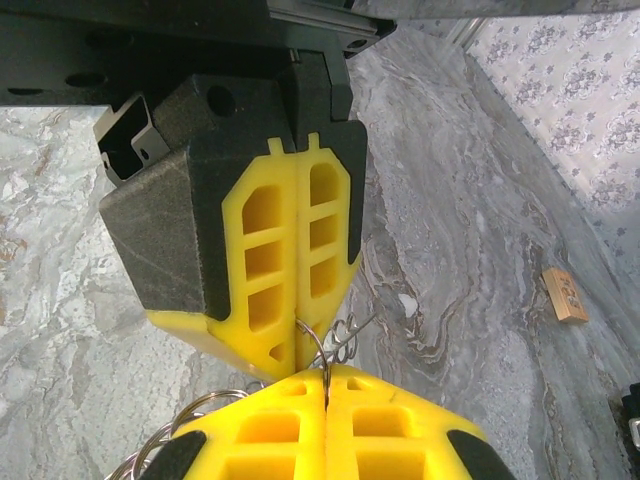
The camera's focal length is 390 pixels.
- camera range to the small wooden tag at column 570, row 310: 40.4 centimetres
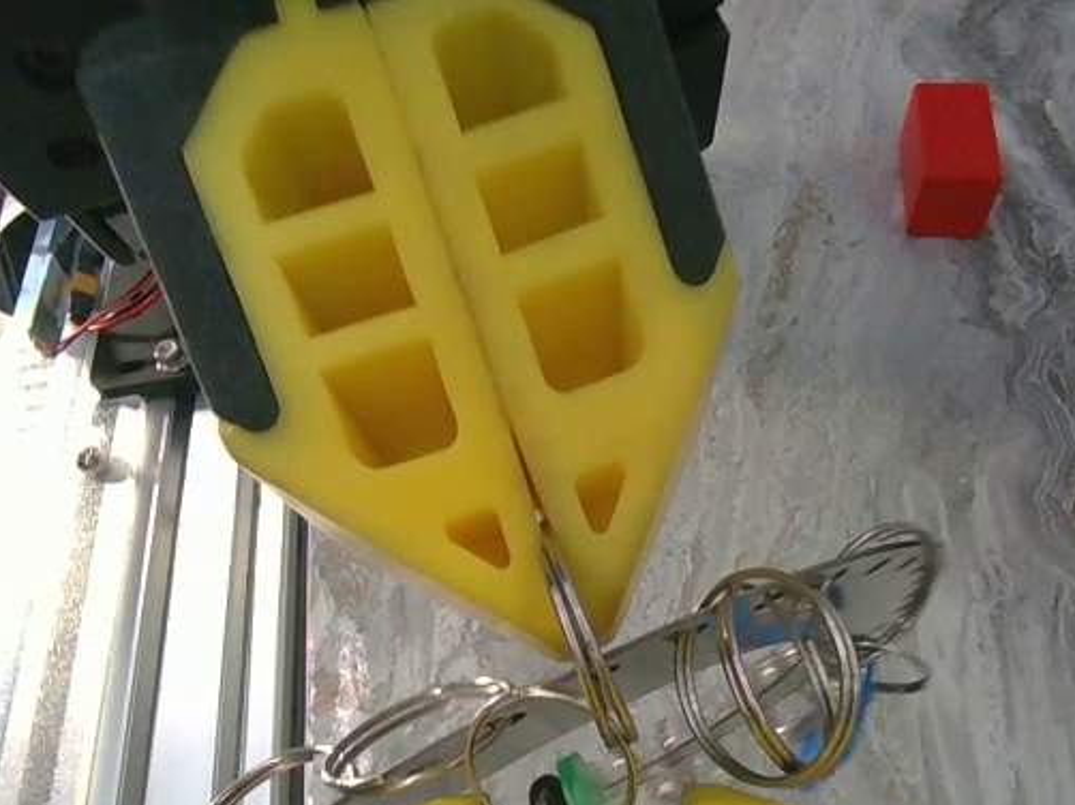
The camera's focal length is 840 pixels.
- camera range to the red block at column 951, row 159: 31.9 centimetres
